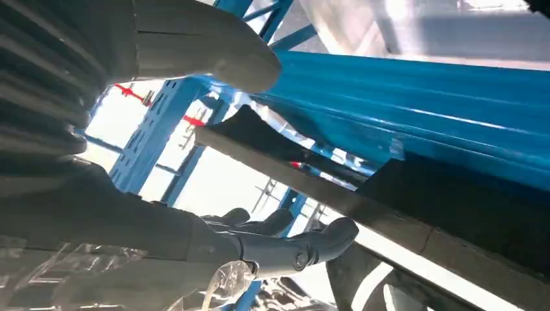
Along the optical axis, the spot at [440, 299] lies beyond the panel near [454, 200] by 104.0 cm.
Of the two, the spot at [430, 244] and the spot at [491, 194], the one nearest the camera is the spot at [430, 244].
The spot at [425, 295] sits 126.0 cm from the camera.
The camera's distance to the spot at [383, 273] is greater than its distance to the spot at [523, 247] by 128.0 cm.
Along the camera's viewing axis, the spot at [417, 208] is 17.9 cm out.
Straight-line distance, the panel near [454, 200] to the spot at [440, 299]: 134.5 cm.
